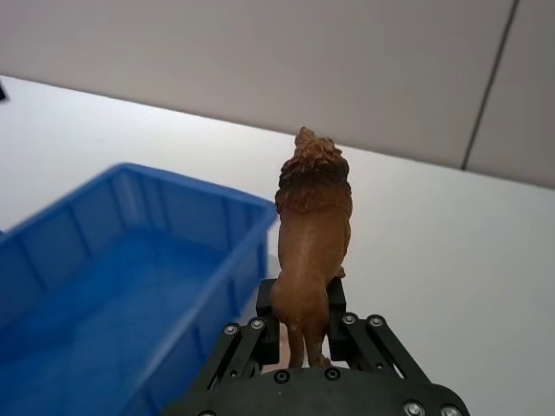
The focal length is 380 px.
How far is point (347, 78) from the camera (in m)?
0.517
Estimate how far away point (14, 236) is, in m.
0.285
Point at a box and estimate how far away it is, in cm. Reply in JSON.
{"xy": [129, 279], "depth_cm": 33.9}
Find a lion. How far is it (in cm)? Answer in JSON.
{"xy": [311, 232], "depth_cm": 15.9}
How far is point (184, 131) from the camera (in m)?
0.593
